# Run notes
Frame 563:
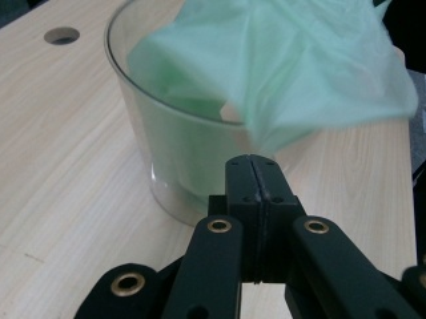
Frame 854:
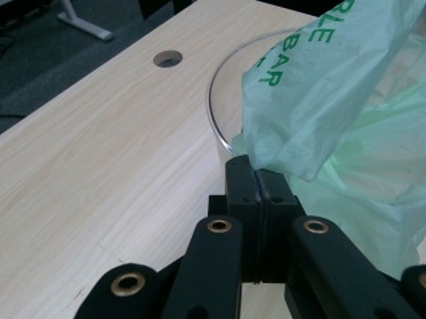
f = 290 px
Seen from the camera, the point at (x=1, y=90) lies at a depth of 159.9 centimeters.
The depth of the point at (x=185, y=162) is 35.7 centimeters.
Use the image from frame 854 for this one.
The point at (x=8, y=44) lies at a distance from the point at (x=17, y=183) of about 201.5 centimeters.
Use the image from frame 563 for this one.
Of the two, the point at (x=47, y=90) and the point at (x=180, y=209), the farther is the point at (x=47, y=90).
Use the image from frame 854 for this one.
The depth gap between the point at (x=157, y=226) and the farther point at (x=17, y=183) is 4.7 centimeters.
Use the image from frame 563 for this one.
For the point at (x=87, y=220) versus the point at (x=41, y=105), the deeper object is the point at (x=41, y=105).
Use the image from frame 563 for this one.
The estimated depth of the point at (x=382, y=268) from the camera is 26.5 centimeters.
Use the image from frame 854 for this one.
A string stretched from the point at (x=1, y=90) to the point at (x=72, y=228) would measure 168.1 centimeters.
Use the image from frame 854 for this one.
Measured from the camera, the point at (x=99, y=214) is 32.4 centimeters away.
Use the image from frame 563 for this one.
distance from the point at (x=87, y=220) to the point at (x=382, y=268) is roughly 28.1 centimeters
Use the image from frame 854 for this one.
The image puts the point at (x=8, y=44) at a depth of 188.3 centimeters.
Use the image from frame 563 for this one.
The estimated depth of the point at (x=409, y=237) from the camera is 28.5 centimeters.
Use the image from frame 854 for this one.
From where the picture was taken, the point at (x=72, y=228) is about 31.7 centimeters away.
